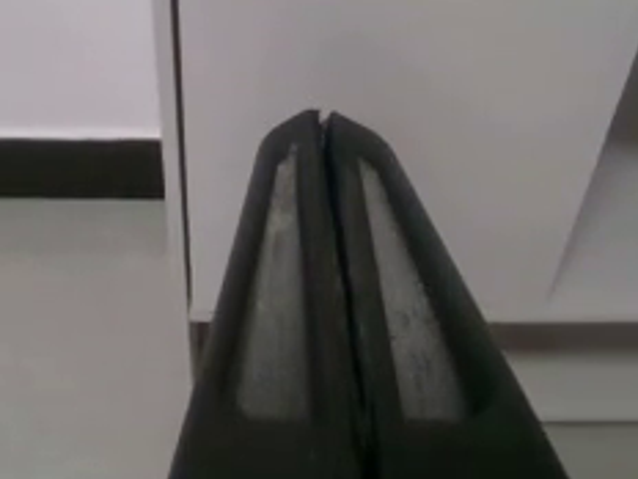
**Less than 140 cm from the camera: is that where the spot at pixel (138, 89) is? True or false?**
True.

**From the camera, how far is the spot at pixel (207, 42)?**
Approximately 49.2 cm.

**farther from camera: the spot at pixel (554, 254) or the spot at pixel (587, 103)?**
The spot at pixel (554, 254) is the more distant one.

**Depth-wise, which is further back, the spot at pixel (295, 4) or the spot at pixel (567, 331)?**
It would be the spot at pixel (567, 331).

**Looking at this photo, what's the depth of the spot at pixel (581, 386)?**
Somewhere near 81.6 cm.

**Estimate how far the spot at pixel (567, 331) lies from the spot at pixel (295, 4) in the physical scene.**
roughly 48.0 cm

**How much is the distance from the spot at pixel (138, 89) to the spot at pixel (554, 254)?**
My estimate is 43.1 cm.

